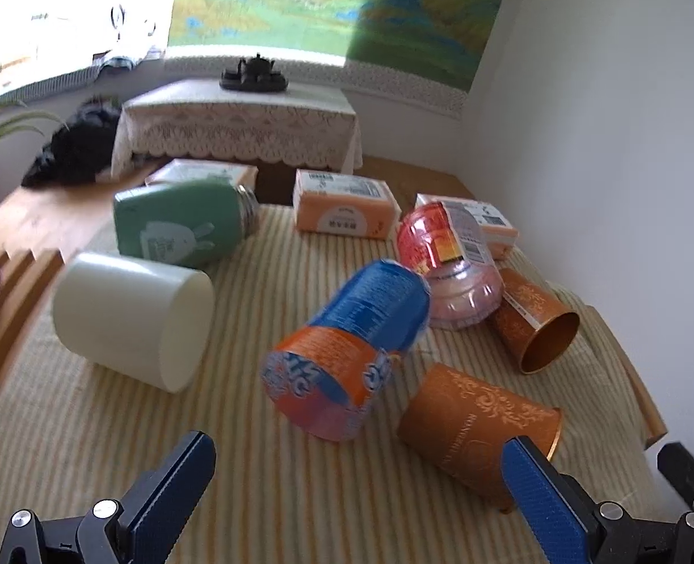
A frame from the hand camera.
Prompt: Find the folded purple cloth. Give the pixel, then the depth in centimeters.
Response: I can't find the folded purple cloth in this picture.

Prompt: I'd like the distance from the camera to the white cup. In centimeters, please. A rough figure will do.
Response: Roughly 16 cm from the viewpoint.

